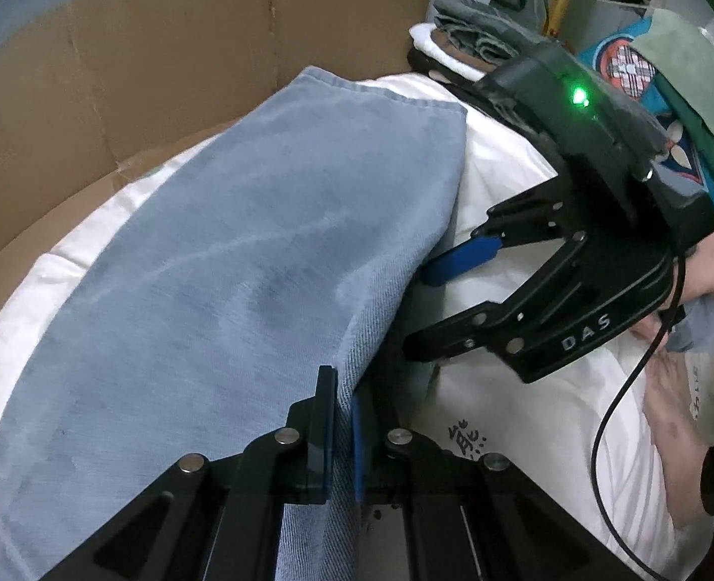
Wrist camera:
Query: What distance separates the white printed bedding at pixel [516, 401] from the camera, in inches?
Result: 6.7 in.
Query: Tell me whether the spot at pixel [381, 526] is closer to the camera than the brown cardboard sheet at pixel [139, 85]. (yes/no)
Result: Yes.
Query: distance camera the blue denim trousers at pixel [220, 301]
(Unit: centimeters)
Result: 16.5 cm.
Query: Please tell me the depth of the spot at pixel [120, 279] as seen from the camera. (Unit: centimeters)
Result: 16.0 cm.
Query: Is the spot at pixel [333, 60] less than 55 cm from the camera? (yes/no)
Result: Yes.
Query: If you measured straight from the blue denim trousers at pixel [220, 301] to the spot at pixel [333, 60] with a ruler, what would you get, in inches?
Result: 12.8 in.
